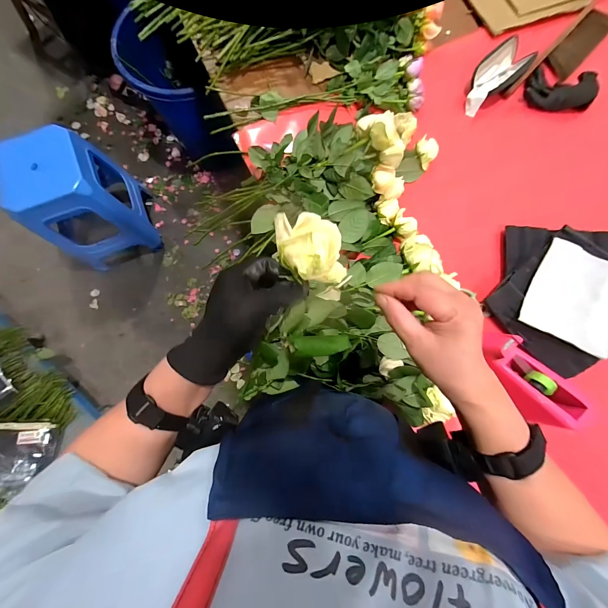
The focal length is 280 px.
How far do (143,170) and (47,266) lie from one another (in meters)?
0.71

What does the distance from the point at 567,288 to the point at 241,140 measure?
78.9 cm

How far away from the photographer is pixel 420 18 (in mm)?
673

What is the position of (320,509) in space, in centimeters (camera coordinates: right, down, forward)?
(1.0, 12.8, 17.3)

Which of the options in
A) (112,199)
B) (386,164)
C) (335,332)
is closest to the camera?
(335,332)

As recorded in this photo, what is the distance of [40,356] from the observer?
118.7 centimetres

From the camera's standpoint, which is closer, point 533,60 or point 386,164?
point 386,164

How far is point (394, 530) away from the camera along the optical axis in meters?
0.18

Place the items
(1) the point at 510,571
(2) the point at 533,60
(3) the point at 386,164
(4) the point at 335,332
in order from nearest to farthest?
(1) the point at 510,571
(4) the point at 335,332
(3) the point at 386,164
(2) the point at 533,60

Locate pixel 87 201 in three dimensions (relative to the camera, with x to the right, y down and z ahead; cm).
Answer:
(-80.2, -38.0, 103.0)

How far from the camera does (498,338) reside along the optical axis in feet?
1.72

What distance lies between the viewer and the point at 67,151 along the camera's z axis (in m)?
0.97

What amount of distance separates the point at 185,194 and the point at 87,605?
166.0cm

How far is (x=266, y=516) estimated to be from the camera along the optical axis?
0.553ft

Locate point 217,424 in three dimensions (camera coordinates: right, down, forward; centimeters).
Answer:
(-8.9, 12.5, 28.8)

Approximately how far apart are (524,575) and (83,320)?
1.71 metres

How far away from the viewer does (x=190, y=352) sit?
0.27m

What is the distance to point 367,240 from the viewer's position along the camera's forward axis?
0.61 meters

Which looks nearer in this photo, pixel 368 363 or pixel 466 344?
pixel 466 344

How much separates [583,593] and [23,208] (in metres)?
1.42

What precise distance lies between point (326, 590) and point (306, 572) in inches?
0.51

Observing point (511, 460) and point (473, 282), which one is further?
point (473, 282)

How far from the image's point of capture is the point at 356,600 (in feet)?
0.49
